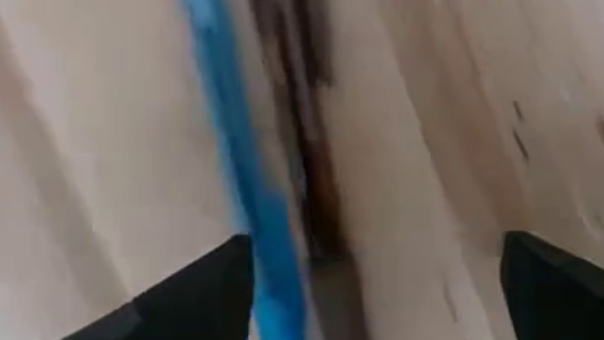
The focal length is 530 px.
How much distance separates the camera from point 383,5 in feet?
0.35

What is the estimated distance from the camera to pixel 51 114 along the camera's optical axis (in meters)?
0.13

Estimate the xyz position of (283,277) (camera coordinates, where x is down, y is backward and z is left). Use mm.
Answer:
(26, -126, 4)

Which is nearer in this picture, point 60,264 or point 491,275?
point 491,275

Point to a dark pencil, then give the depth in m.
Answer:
(319, 200), 0.121 m

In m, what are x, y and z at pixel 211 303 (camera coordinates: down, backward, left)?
(0.019, -0.078, 0.013)

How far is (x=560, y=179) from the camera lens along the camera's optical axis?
106 millimetres

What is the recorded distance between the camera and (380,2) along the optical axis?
0.11m

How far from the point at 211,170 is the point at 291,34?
37mm

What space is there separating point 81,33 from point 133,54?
1.4cm

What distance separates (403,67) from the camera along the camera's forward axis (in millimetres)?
109

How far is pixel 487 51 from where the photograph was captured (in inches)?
4.08

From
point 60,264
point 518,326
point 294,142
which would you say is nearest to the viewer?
point 518,326

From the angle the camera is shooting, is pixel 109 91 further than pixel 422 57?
Yes

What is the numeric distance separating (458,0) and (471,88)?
18mm

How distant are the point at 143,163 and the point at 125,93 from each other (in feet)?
0.06

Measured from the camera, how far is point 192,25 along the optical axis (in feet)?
0.39

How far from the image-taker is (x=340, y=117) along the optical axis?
115 mm
